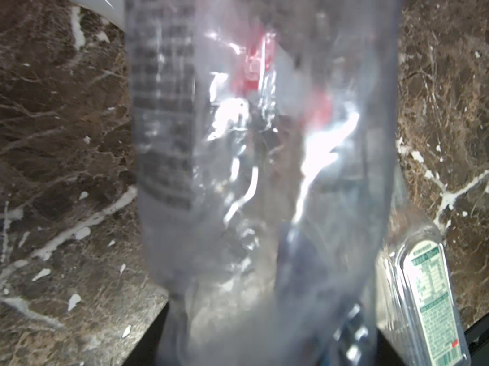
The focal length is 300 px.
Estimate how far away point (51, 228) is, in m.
0.173
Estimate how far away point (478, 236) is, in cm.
29.7
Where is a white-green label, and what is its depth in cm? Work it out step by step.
Pixel: (424, 266)
Edges: (417, 243), (453, 365)
Apparent size = sqrt((453 - 417)^2 + (365 - 243)^2) = 127 px
Real size: about 7.7 cm
Distance = focal length * real size / apparent size = 300 * 7.7 / 127 = 18.2 cm
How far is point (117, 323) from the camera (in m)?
0.180
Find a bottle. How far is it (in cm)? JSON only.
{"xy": [418, 313], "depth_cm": 18.7}
